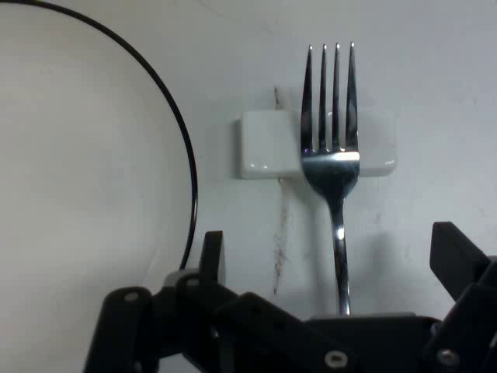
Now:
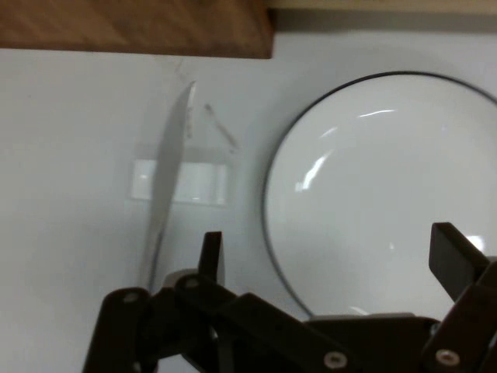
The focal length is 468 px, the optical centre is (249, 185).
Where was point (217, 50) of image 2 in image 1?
out of view
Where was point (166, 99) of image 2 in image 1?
out of view
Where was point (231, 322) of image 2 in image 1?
on the gripper
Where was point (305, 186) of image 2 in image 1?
out of view
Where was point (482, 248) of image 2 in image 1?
[140, 209]
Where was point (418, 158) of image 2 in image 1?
[35, 112]
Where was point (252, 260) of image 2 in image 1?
out of view
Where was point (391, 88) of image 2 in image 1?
out of view
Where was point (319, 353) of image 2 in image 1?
on the gripper
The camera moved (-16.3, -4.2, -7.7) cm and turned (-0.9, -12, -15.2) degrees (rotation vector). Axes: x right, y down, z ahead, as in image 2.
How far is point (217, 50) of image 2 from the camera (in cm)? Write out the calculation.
In image 1: out of view, so can't triangulate
Estimated depth ≈ 36.0 cm
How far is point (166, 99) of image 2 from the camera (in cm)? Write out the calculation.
In image 1: out of view, so can't triangulate
Estimated depth ≈ 37.6 cm
